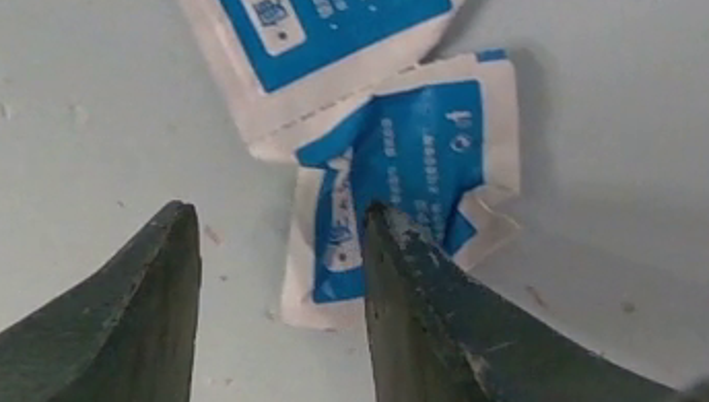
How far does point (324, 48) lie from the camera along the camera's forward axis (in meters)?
0.153

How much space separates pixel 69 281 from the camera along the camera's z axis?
169 mm

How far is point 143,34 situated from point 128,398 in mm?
87

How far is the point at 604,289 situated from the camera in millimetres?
174

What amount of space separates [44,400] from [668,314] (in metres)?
0.137

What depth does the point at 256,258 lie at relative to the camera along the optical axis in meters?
0.169

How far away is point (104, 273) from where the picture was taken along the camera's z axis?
0.353 feet

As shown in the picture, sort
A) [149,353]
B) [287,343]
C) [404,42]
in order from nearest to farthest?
[149,353] < [404,42] < [287,343]

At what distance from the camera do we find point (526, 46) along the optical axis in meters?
0.157

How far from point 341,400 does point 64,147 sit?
0.073 meters

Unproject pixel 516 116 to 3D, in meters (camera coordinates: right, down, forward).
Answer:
(0.028, -0.015, 0.161)

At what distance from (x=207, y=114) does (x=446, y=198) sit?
0.149ft

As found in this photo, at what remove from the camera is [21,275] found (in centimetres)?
16.8

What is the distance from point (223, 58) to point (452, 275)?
2.55 inches

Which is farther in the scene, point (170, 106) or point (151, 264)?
point (170, 106)

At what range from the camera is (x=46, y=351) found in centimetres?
8.3

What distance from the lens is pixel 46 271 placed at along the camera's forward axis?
168mm

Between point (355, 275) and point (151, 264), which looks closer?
point (151, 264)

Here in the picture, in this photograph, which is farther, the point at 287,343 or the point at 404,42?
the point at 287,343

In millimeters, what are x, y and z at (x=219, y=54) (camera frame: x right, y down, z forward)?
(-24, -26, 153)

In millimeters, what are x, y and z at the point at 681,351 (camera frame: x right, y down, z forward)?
(62, 28, 180)

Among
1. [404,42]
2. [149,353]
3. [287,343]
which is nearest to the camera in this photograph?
[149,353]
